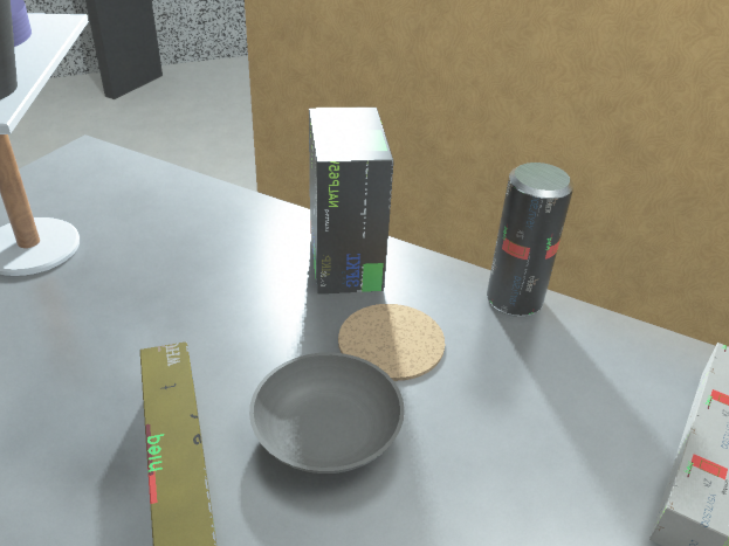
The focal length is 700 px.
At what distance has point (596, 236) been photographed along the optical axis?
1.01 m

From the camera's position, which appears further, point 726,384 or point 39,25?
point 39,25

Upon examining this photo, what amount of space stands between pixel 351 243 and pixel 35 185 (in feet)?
1.28

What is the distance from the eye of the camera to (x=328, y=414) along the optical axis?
532mm

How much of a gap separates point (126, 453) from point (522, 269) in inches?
13.61

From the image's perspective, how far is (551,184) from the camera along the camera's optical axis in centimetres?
56.1

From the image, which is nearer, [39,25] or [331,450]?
[331,450]

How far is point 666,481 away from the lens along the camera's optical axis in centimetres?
49.9

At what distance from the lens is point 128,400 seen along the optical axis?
1.777 feet

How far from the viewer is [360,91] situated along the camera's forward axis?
107.4 centimetres

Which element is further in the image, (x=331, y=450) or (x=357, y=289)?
(x=357, y=289)

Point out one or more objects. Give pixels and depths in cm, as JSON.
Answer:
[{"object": "box", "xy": [714, 460], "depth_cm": 46.9}, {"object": "bowl", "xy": [327, 412], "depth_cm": 53.4}]

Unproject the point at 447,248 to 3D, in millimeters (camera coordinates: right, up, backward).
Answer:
(138, 41, -1157)

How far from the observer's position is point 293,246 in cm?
70.8

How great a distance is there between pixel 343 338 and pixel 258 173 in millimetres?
734

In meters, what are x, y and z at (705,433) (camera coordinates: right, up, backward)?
(0.240, -0.113, -0.487)

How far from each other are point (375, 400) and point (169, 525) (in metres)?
0.18

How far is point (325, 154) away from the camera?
57.3 cm
